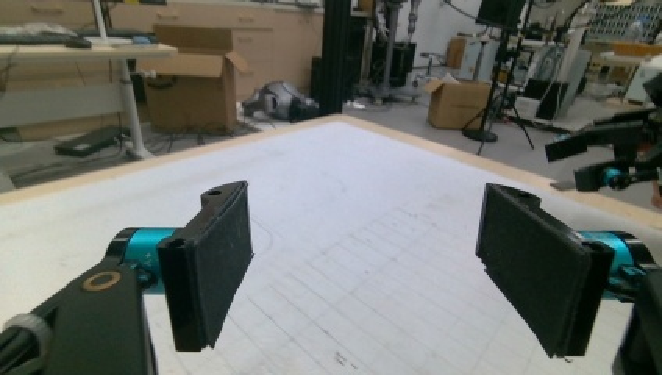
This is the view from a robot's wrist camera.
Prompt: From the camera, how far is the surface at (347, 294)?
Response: 259 mm

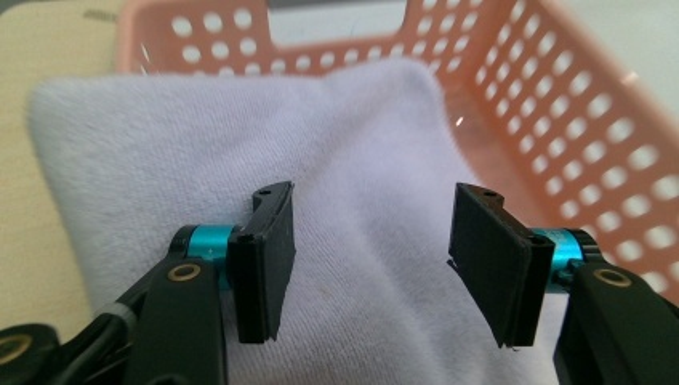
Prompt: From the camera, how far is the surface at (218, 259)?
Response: 76 mm

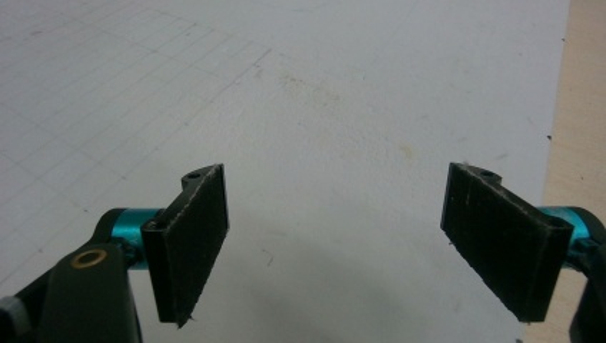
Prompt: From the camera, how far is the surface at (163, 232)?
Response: 65 mm

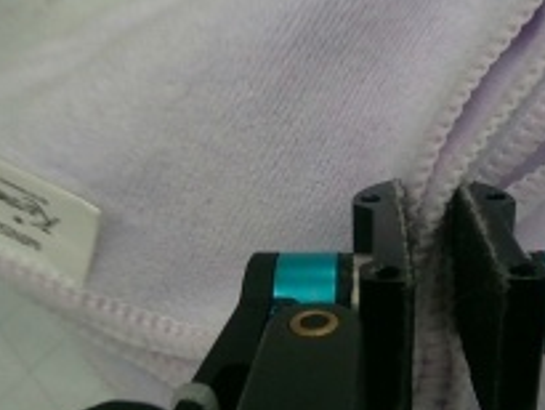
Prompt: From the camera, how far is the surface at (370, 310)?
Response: 76 mm

